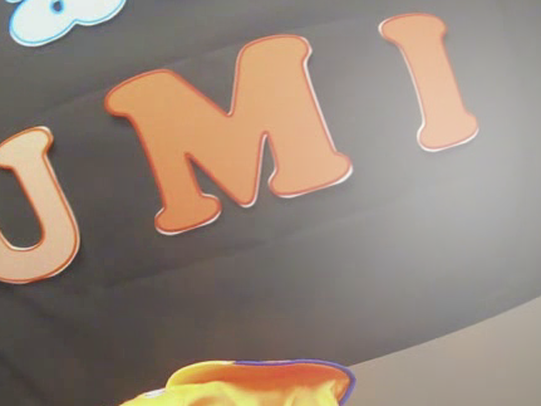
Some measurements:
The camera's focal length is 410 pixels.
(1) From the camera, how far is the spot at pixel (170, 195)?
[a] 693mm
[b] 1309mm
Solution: [a]
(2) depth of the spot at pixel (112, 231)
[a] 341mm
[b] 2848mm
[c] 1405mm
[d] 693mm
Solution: [d]
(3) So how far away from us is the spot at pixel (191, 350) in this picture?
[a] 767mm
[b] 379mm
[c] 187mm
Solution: [a]
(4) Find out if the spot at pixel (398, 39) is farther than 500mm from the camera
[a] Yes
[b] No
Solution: [a]
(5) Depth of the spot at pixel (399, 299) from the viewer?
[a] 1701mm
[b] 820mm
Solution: [b]
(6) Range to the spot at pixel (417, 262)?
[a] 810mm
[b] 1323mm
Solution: [a]
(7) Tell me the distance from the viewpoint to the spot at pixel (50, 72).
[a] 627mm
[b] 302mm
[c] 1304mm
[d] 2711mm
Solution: [a]
